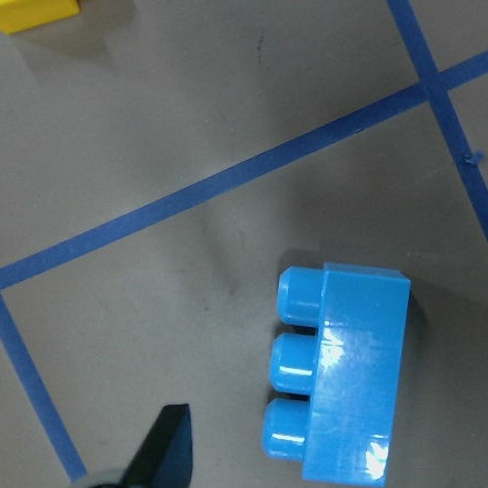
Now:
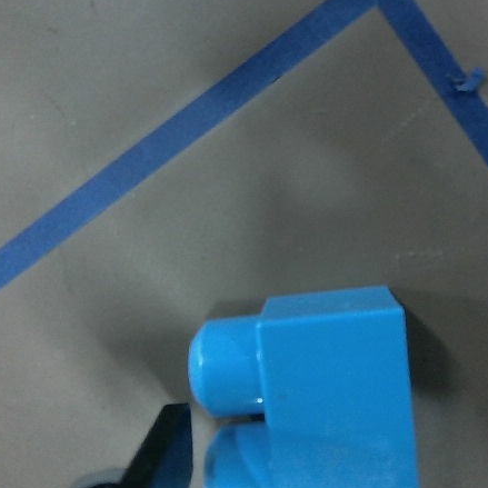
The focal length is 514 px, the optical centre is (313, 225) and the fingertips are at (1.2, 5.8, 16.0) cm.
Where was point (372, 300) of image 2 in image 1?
[392, 274]
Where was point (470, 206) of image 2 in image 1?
[460, 233]
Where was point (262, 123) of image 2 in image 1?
[344, 156]
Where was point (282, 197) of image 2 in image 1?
[346, 202]
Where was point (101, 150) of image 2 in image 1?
[244, 150]
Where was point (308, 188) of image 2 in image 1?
[363, 200]
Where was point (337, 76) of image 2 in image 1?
[396, 137]
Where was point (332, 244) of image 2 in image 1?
[371, 239]
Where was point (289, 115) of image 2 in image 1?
[361, 154]
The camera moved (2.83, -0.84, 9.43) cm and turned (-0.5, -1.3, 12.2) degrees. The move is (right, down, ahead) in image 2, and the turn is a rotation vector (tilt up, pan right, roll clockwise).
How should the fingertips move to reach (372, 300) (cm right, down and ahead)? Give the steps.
In image 1: (392, 274)
Lens distortion: small
Without the rotation = (392, 274) rotated by (0.5, 1.3, -12.2) degrees = (412, 251)
Shift in y = 251 - 300 = -49 px
Pixels from centre = 251 - 225 = 26 px
Depth = (focal length × move down - pixels from centre × move ahead) / shift = (514 × (-0.84) - 26 × 9.43) / (-49) = (-431.76 - 245.18) / (-49) = -676.94 / (-49) = 13.8 cm
Right of the camera = (x - centre x) × depth / focal length = (372 - 313) × 13.8 / 514 = 1.6 cm
Down from the camera = (y - centre y) × depth / focal length = (300 - 225) × 13.8 / 514 = 2.0 cm
Offset = (right, down, depth) - fingertips = (1.6, 2.0, 13.8) - (1.2, 5.8, 16.0) = (0.4, -3.8, -2.2) cm
Would the fingertips close on that exact spot? no
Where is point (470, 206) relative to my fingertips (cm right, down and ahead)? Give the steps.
In image 1: (460, 233)
Lens distortion: small
Without the rotation = (460, 233) rotated by (0.5, 1.3, -12.2) degrees = (471, 196)
Shift in y = 196 - 206 = -10 px
Pixels from centre = 196 - 225 = -29 px
Depth = (focal length × move down - pixels from centre × move ahead) / shift = (514 × (-0.84) - (-29) × 9.43) / (-10) = (-431.76 - (-273.47)) / (-10) = -158.29 / (-10) = 15.8 cm
Right of the camera = (x - centre x) × depth / focal length = (470 - 313) × 15.8 / 514 = 4.8 cm
Down from the camera = (y - centre y) × depth / focal length = (206 - 225) × 15.8 / 514 = -0.6 cm
Offset = (right, down, depth) - fingertips = (4.8, -0.6, 15.8) - (1.2, 5.8, 16.0) = (3.6, -6.4, -0.2) cm
Would the fingertips close on that exact spot? no
